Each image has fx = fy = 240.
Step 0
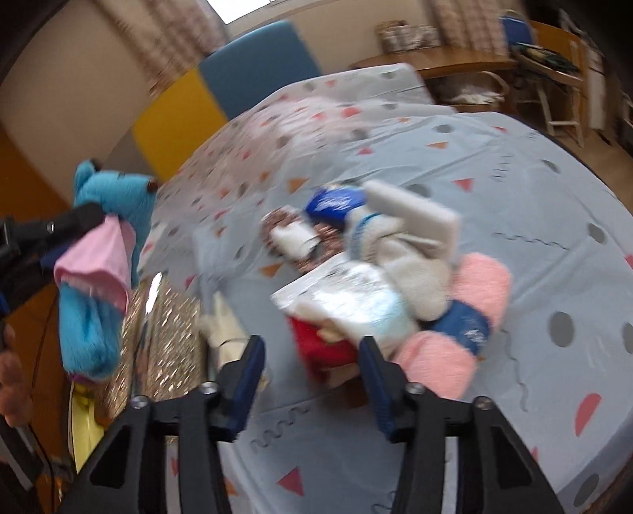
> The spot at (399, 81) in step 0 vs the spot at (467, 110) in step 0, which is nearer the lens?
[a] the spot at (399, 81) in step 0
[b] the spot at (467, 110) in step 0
a
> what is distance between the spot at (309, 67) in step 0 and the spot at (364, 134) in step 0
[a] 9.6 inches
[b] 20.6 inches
b
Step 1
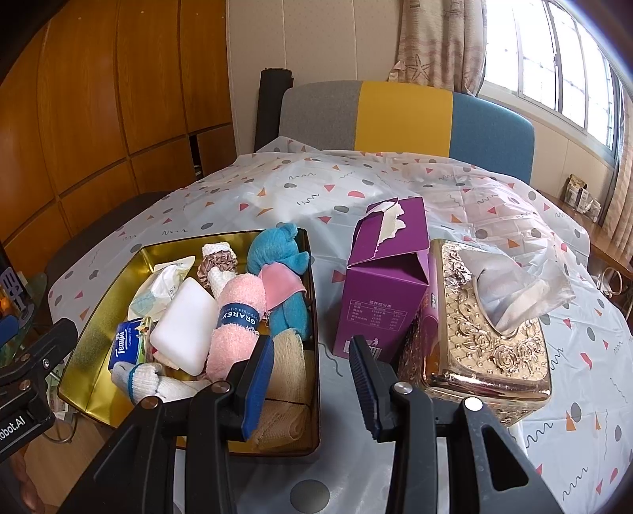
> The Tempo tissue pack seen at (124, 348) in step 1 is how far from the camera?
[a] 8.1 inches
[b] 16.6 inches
a
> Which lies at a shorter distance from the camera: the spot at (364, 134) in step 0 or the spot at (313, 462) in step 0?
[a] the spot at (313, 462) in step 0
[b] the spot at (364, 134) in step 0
a
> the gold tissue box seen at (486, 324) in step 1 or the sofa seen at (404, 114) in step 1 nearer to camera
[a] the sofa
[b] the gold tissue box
b
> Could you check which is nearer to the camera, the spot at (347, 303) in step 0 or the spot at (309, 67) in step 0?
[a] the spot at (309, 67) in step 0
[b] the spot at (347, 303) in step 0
b
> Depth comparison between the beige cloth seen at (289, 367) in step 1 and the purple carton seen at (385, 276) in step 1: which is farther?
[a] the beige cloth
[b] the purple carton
a
